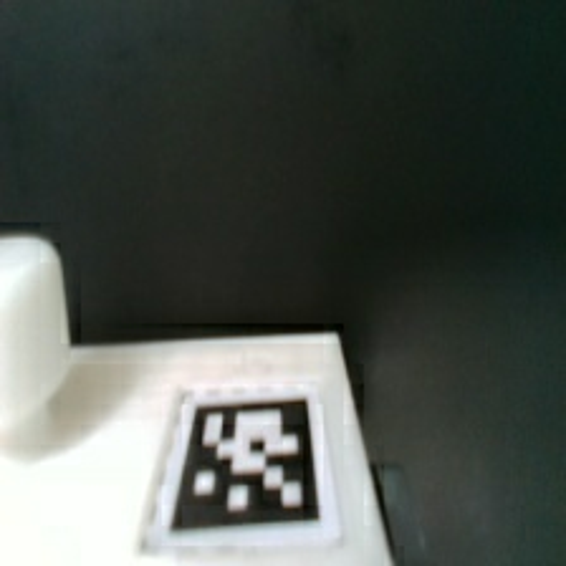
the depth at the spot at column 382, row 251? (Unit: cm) About 9.1 cm.
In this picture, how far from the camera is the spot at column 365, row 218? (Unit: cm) About 9.0 cm.
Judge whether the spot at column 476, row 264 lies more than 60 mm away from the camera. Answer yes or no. Yes.
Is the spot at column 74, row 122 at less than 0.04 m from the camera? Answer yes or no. No.
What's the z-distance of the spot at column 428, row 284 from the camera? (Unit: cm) About 9.3 cm.
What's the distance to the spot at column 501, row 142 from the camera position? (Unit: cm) About 8.8 cm.
